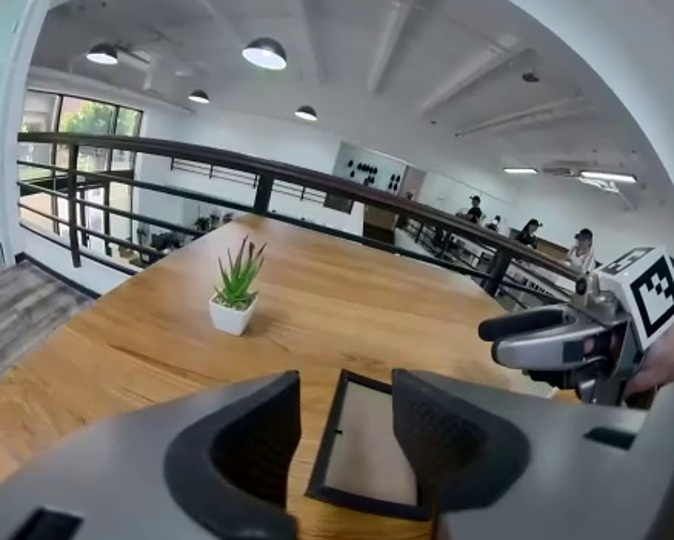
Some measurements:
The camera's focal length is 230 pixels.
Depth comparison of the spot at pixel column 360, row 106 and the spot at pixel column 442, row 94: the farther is the spot at pixel column 360, row 106.
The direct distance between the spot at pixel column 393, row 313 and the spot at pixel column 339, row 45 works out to 4.75 m.
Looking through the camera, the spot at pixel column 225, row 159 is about 0.87 m away.
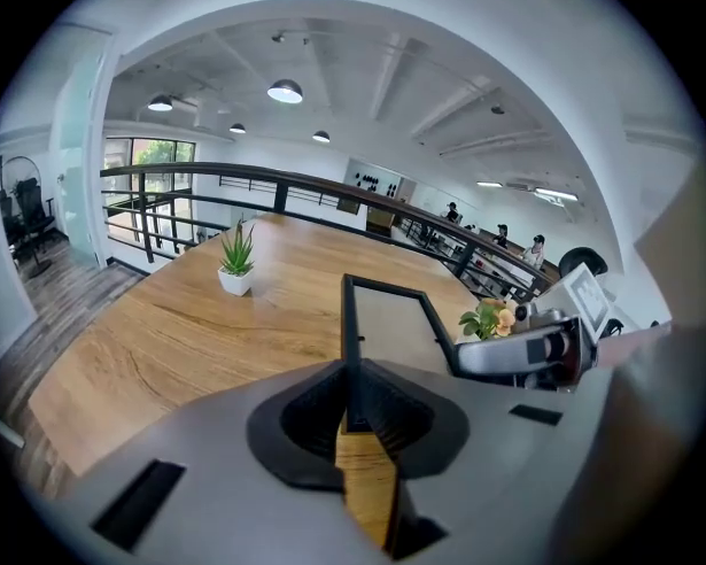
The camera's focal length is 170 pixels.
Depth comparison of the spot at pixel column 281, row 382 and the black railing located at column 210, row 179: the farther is the black railing located at column 210, row 179.
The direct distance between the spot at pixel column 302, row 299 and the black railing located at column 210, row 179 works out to 6.75 m.
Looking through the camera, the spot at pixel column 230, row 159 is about 4.21 m away.
